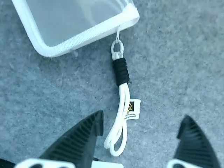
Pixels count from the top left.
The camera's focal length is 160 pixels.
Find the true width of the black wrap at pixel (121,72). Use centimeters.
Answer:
Somewhere near 1.6 cm.
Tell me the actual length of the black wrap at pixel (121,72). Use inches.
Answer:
1.2 in.
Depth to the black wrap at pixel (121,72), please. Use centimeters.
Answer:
The black wrap at pixel (121,72) sits about 19.3 cm away.
